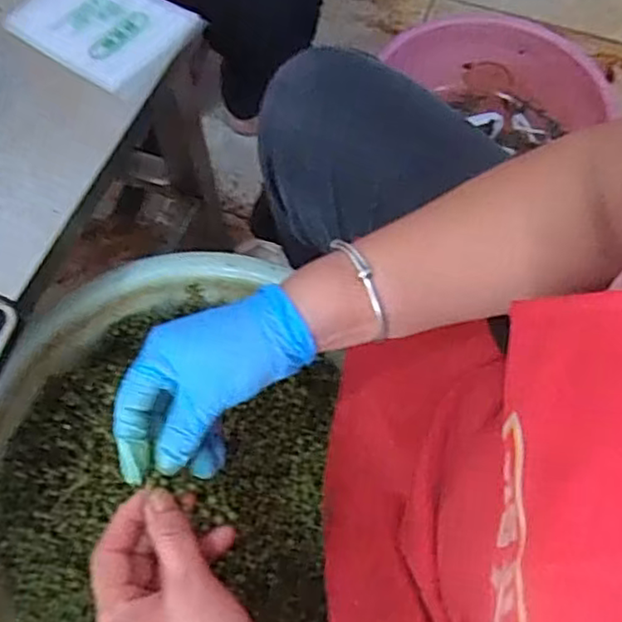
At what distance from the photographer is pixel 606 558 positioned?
0.22 meters

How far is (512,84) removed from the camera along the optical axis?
1.10 metres

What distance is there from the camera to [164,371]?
1.276 ft

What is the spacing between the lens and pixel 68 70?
0.55 m

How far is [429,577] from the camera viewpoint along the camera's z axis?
40.6cm

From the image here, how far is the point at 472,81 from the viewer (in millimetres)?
1100

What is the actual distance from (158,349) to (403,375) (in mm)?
218

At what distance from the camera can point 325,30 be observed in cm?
118.3

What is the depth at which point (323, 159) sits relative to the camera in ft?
1.69

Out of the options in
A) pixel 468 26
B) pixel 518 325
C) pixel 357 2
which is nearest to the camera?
pixel 518 325

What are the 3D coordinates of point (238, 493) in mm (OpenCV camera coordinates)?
(-58, 146, 551)

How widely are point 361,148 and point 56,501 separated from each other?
14.64 inches

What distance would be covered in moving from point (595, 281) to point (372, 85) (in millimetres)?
231

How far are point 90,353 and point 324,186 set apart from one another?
272mm

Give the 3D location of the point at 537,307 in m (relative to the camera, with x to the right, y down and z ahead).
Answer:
(0.099, -0.002, 0.291)

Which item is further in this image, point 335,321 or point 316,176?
point 316,176

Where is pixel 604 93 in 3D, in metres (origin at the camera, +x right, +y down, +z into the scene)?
(0.505, -0.374, 1.114)

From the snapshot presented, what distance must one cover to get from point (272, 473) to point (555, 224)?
307 mm

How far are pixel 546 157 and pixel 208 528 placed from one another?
0.945 ft

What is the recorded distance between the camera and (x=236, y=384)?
381 millimetres

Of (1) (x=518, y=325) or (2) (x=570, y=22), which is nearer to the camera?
(1) (x=518, y=325)

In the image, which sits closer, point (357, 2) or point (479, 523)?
point (479, 523)

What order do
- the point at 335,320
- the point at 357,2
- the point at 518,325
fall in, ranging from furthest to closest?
1. the point at 357,2
2. the point at 335,320
3. the point at 518,325
